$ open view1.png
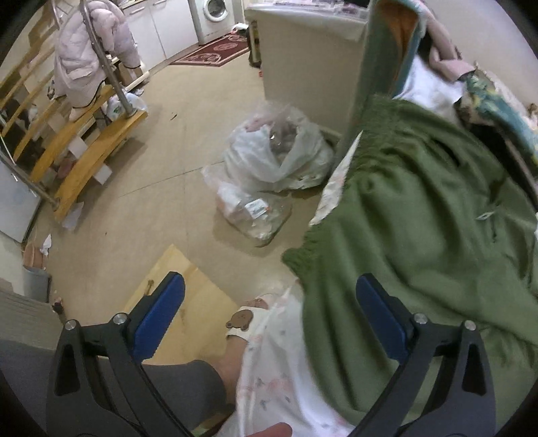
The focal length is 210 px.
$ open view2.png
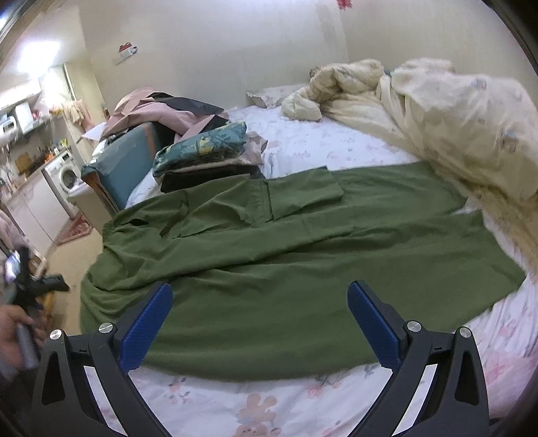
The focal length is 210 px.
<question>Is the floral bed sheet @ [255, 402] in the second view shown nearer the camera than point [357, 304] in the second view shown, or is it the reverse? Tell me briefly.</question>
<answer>Pretty sure it's point [357, 304] in the second view shown.</answer>
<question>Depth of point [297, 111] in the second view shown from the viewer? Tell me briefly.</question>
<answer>That's 91.9 cm.</answer>
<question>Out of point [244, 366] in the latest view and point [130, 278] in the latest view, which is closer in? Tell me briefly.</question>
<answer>The nearer one is point [244, 366] in the latest view.</answer>
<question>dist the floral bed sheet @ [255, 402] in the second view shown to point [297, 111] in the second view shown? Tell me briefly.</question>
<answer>Roughly 105.3 cm.</answer>
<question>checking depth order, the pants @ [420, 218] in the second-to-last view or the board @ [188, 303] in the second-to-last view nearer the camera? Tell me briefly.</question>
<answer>The pants is nearer the lens.</answer>
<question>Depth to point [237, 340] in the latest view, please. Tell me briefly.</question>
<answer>24.4 cm or so.</answer>
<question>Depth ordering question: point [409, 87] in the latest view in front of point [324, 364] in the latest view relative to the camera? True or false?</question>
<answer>False</answer>
